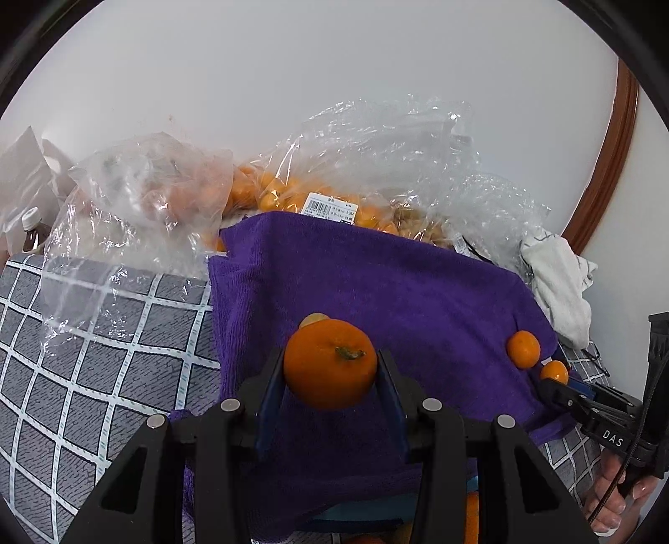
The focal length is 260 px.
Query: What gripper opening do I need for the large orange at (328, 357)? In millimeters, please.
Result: ~39 millimeters.
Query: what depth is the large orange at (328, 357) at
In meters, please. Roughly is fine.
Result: ~0.10 meters.
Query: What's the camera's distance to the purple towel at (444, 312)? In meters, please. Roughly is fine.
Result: ~0.23 meters.
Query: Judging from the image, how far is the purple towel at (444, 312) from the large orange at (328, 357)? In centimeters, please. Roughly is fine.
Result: ~17 centimeters.
